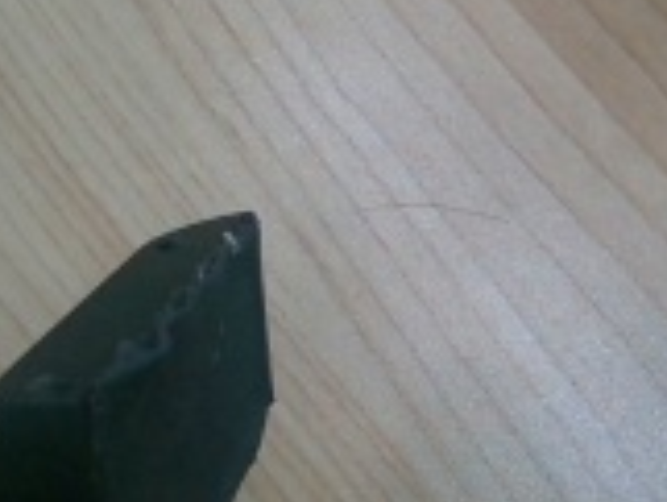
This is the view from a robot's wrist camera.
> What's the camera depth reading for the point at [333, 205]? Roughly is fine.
14 cm
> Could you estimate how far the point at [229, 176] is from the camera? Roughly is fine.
15 cm
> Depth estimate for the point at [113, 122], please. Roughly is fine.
15 cm
